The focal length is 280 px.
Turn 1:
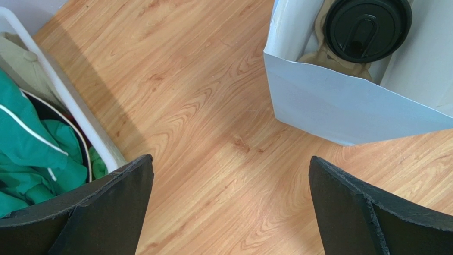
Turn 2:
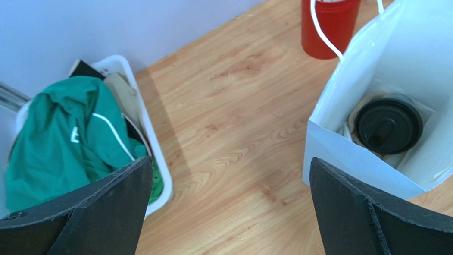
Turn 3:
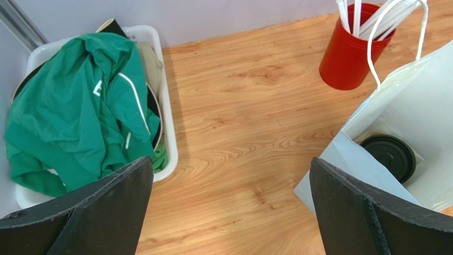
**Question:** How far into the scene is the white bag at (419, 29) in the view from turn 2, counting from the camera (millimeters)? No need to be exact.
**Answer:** 346

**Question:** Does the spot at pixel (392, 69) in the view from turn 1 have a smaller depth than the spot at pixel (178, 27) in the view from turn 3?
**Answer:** Yes

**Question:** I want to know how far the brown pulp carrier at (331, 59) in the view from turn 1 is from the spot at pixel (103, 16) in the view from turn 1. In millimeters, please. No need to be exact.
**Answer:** 400

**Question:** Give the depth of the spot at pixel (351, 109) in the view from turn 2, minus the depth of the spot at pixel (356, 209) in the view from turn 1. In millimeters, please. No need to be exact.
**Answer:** 388

